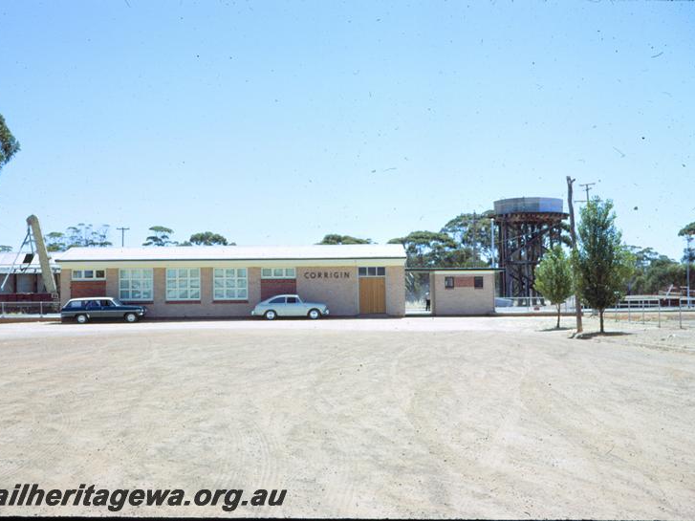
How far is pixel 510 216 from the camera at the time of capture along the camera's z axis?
2195 inches

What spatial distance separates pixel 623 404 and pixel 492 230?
46791mm

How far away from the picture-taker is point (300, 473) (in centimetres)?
541

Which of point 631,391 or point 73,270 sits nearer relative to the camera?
point 631,391

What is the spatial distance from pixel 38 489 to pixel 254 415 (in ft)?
10.8

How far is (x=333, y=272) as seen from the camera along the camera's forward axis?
1350 inches

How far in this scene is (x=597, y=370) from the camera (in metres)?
11.7

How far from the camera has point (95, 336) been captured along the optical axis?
2077cm

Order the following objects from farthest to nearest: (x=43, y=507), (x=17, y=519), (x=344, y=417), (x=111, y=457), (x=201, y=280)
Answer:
(x=201, y=280) > (x=344, y=417) > (x=111, y=457) > (x=43, y=507) > (x=17, y=519)

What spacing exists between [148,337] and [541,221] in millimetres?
44469

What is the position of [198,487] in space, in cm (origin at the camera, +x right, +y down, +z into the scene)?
(-132, 201, 514)

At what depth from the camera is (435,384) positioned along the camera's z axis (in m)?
9.98

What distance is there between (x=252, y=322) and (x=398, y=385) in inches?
803

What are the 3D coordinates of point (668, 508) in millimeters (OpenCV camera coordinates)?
(2592, 1998, 4648)

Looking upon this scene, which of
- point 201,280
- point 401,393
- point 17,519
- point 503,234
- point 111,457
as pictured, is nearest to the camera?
point 17,519

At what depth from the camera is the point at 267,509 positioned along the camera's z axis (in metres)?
4.56

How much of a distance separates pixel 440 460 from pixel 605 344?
13.5m

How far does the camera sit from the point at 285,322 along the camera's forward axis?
96.1 ft

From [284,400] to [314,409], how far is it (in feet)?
2.58

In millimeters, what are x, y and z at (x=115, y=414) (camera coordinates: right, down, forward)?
(-3061, 2029, 7661)

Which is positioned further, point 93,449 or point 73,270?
point 73,270

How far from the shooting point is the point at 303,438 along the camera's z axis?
260 inches
